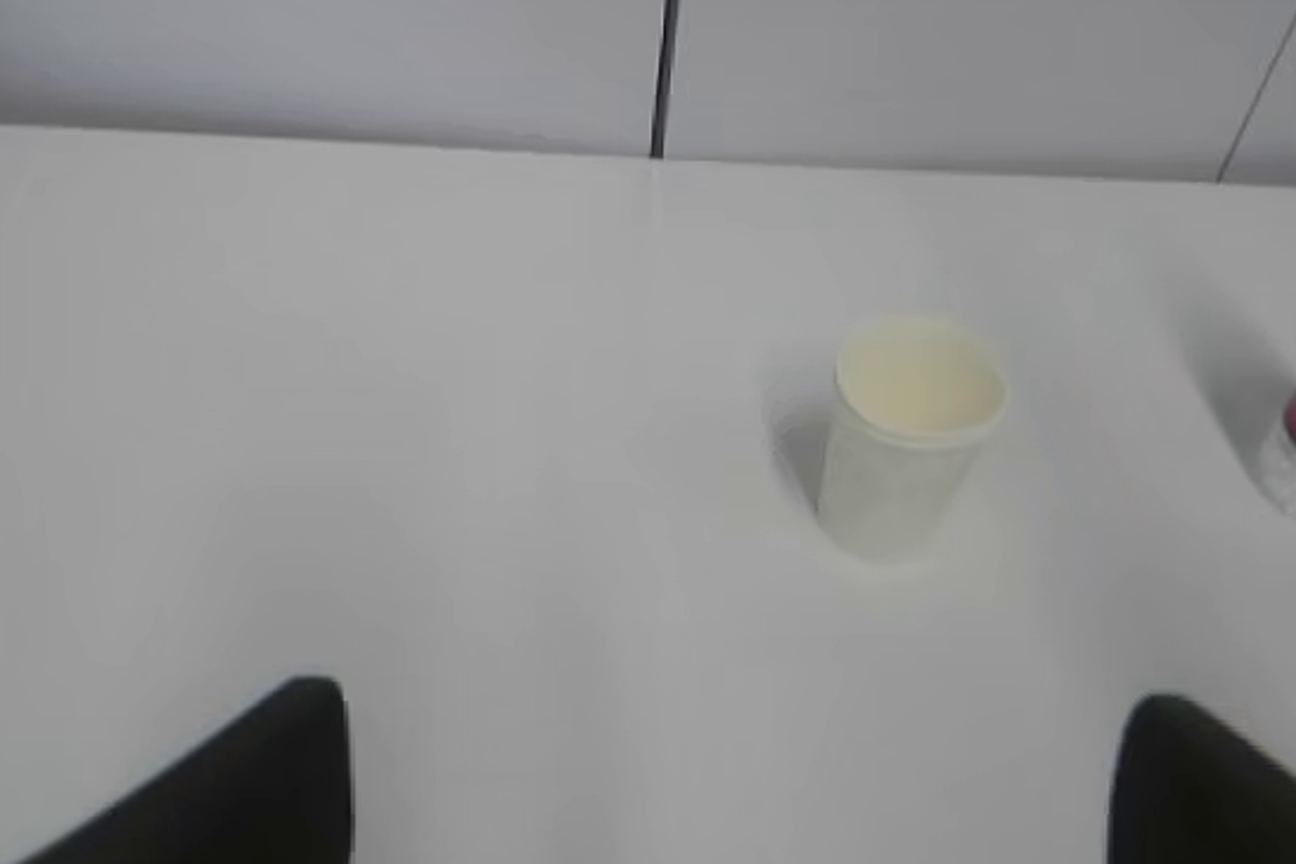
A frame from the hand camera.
The real-world width of the paper cup is close to 5.7 cm.
The object referred to as the paper cup is roughly 10.2 cm long.
The paper cup has a depth from the camera of 49.5 cm.
